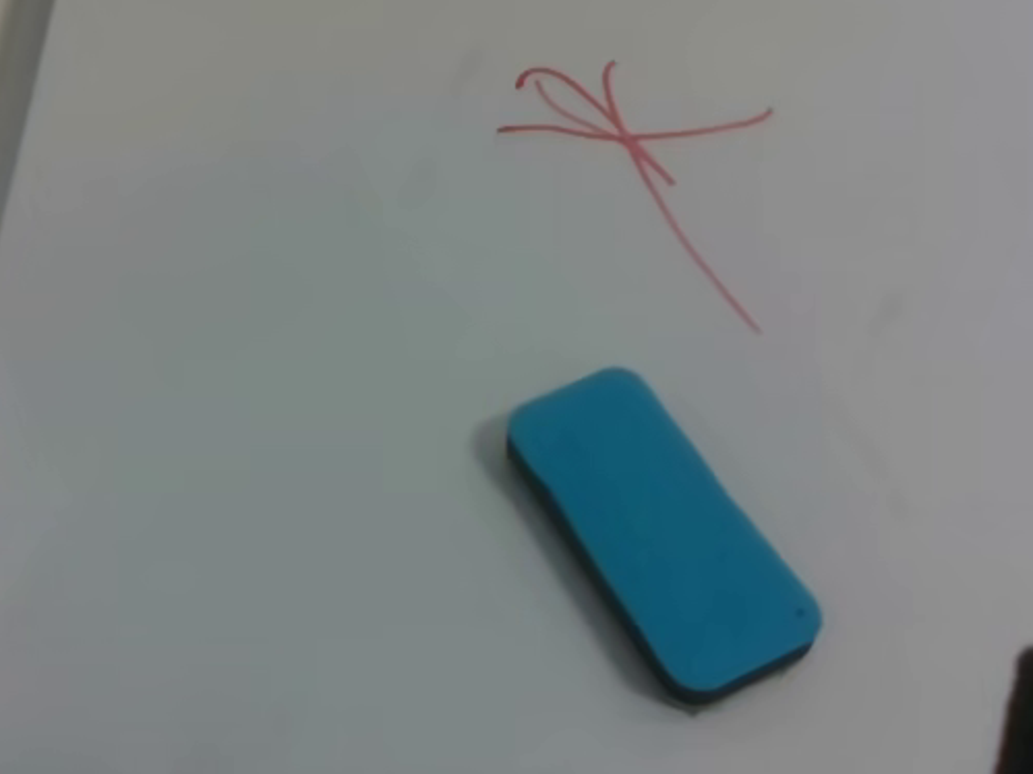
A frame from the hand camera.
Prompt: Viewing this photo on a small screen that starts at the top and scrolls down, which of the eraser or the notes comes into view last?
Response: the eraser

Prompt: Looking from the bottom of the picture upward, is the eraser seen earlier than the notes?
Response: yes

